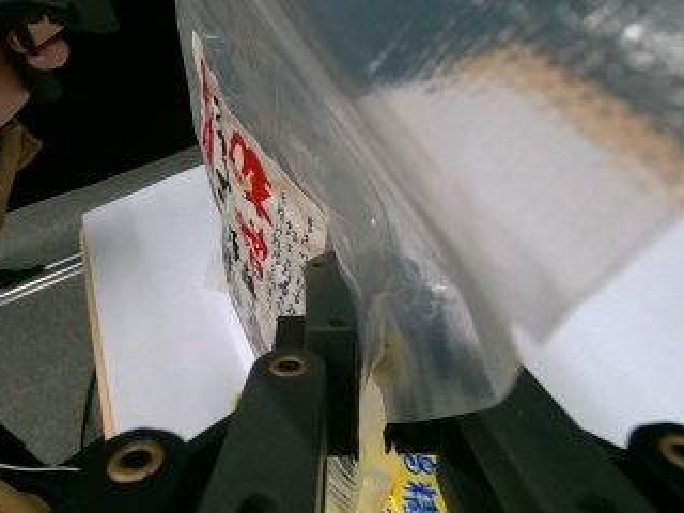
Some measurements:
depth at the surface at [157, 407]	0.356 m.
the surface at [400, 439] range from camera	0.079 m.
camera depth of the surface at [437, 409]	0.070 m.
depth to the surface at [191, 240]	0.452 m.
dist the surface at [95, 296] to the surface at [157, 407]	0.142 m.
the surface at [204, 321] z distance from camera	0.396 m.
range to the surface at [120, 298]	0.423 m.
